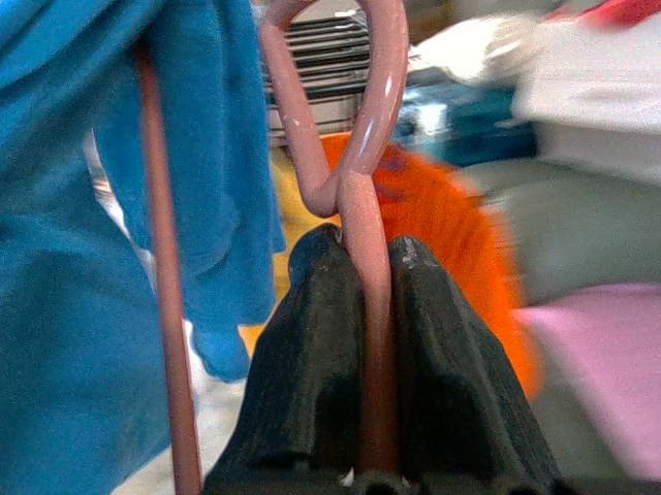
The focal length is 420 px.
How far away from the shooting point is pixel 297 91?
0.13 m

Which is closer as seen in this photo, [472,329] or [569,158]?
[472,329]

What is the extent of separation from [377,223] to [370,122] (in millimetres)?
22

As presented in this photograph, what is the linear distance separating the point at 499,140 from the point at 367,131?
1.00 meters

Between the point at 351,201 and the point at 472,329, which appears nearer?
the point at 472,329

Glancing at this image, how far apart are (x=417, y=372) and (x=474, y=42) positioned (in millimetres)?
1127

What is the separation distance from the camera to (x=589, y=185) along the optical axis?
31.73 inches

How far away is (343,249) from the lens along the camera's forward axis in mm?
84

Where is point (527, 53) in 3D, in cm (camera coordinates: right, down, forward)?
(44.0, -42.9, 92.9)

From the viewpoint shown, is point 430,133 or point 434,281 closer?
point 434,281

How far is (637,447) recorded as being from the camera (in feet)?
1.56

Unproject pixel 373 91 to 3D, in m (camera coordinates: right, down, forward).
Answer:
(0.009, -0.033, 0.089)

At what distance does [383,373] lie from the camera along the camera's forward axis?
0.227ft

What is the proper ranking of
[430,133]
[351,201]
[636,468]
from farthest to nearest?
[430,133]
[636,468]
[351,201]

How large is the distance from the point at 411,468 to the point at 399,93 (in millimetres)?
72

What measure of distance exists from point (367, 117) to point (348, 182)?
0.01m

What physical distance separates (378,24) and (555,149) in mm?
977

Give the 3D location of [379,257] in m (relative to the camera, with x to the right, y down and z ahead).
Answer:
(0.009, 0.003, 0.080)

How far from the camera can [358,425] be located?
64 mm

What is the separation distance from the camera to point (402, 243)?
8.6 centimetres

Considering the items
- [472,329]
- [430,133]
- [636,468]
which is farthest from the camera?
[430,133]

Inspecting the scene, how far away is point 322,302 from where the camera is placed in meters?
0.07

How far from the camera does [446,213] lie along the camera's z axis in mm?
554
